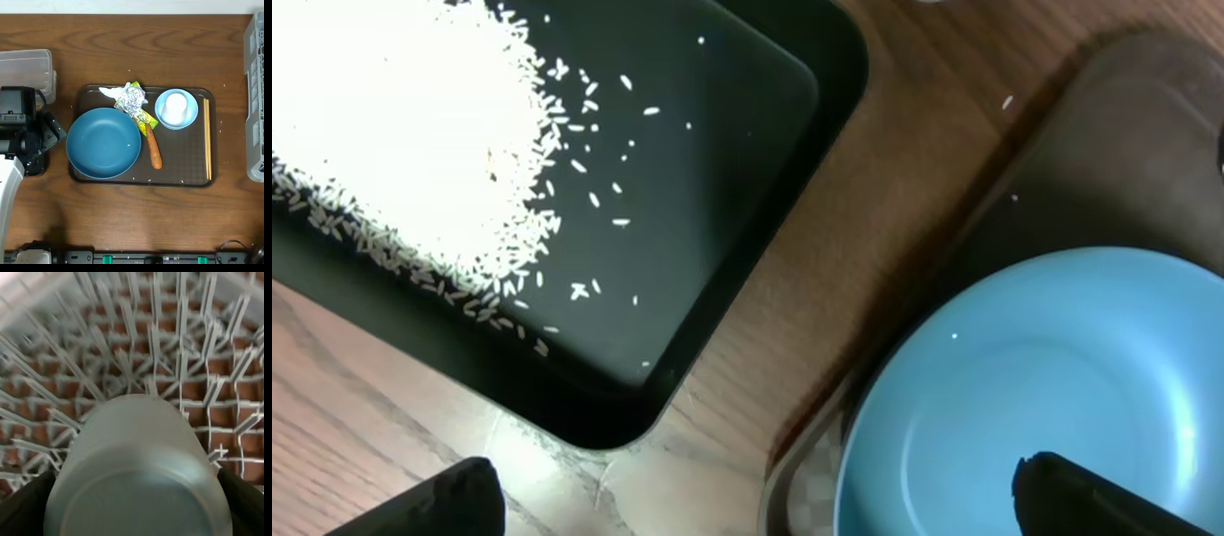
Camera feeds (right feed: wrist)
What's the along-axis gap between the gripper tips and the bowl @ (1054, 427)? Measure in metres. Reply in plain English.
Counting only the direction the gripper points, the bowl @ (1054, 427) is ahead of the jaw tips by 0.130 metres.
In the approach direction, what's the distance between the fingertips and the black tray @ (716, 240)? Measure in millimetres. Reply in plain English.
The along-axis distance from the fingertips to the black tray @ (716, 240) works out to 148 millimetres.
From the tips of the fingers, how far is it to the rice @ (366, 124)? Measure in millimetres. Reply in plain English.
The gap between the jaw tips and the rice @ (366, 124) is about 222 millimetres.
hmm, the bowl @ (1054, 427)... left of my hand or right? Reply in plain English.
In this image, the bowl @ (1054, 427) sits on the gripper's right.
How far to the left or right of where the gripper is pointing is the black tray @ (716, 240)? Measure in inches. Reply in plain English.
The lateral offset of the black tray @ (716, 240) from the gripper fingertips is 0.6 inches to the left.
